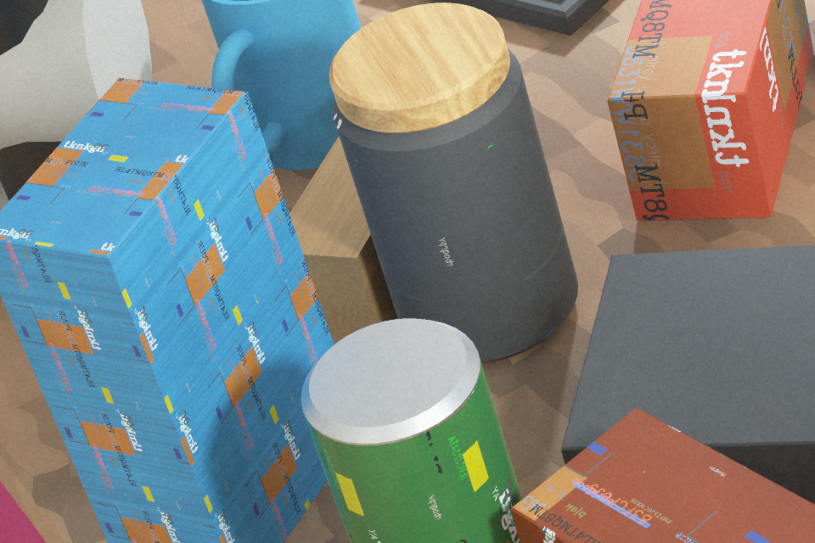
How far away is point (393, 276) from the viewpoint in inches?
45.65

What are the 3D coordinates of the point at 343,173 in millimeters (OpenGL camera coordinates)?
(-28, 43, -1221)

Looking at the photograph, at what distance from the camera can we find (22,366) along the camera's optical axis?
4.111ft

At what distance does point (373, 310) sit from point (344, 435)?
8.61 inches

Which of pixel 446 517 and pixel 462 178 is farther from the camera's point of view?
pixel 462 178

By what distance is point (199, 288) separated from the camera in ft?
3.423

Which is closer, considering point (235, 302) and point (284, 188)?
point (235, 302)

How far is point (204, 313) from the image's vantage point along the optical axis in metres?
1.048

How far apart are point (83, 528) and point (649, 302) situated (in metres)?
0.256

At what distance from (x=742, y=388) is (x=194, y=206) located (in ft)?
0.709

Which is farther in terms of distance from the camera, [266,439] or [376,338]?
[266,439]

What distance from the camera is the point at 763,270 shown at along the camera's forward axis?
3.594 feet

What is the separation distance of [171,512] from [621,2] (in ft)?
1.355

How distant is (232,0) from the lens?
4.335ft

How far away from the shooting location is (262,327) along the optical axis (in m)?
1.084

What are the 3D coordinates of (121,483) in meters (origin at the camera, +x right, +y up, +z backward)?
(-0.111, -0.083, -1.084)

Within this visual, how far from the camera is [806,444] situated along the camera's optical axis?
1014 mm

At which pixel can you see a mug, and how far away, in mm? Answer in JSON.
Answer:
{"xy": [283, 69], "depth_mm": 1284}
